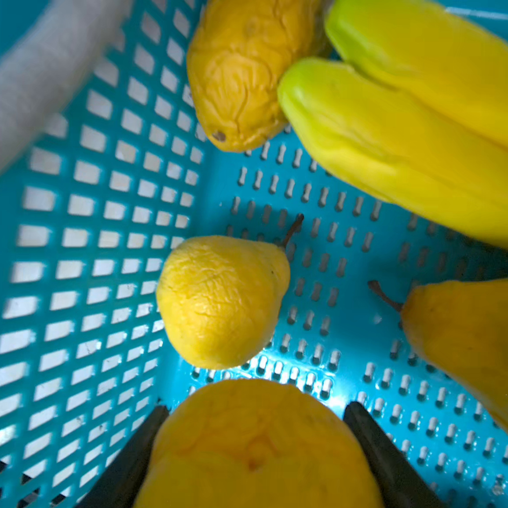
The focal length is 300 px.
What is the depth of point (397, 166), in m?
0.109
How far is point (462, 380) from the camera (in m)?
0.114
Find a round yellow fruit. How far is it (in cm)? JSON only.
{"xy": [256, 458], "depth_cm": 6.4}
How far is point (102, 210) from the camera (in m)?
0.108
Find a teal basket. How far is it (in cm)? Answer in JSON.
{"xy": [39, 363], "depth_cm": 10.2}
